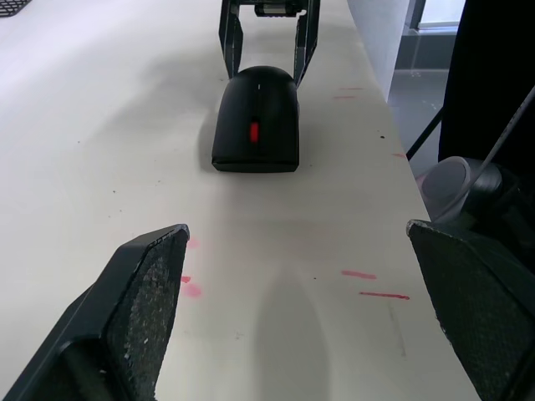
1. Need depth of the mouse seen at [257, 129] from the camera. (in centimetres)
Approx. 22.1 centimetres
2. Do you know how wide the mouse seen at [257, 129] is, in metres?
Approx. 0.057 metres
